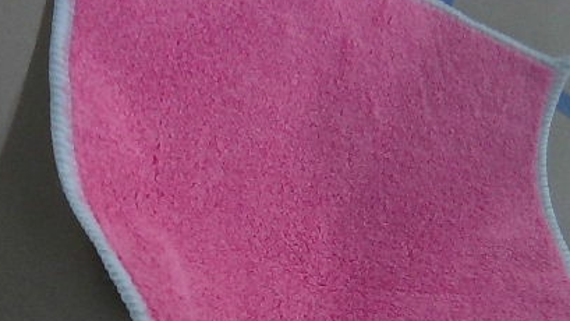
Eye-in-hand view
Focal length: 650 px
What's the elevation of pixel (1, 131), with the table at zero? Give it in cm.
Pixel (1, 131) is 0.0 centimetres above the table.
